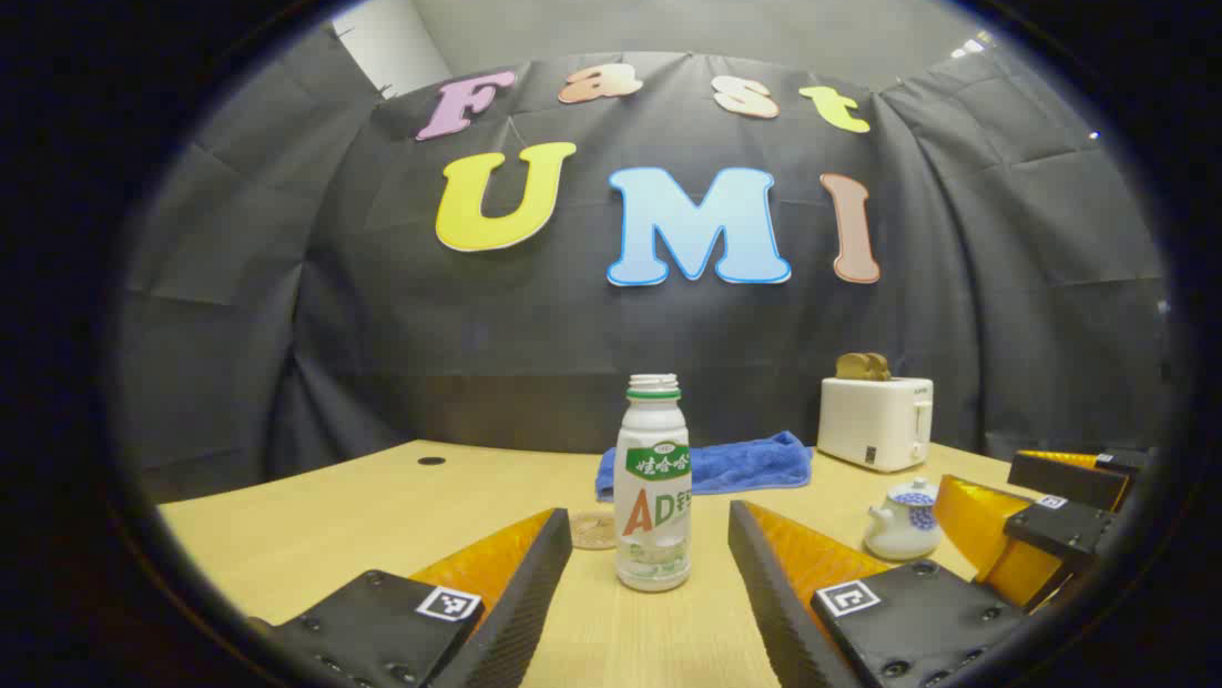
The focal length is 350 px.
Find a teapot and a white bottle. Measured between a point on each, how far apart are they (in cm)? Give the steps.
Teapot: at (902, 534), depth ≈ 21.3 cm
White bottle: at (651, 447), depth ≈ 23.7 cm
Gap in the image plane ≈ 25.0 cm
Depth gap = 23.7 − 21.3 = 2.4 cm
Straight-line distance = √(gap in the image plane² + depth gap²) = √(25.0² + 2.4²) = 25.1 cm
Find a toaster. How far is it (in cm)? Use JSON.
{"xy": [877, 412], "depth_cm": 49.5}
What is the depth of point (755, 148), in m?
0.684
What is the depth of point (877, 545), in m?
0.232
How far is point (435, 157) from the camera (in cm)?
67.6
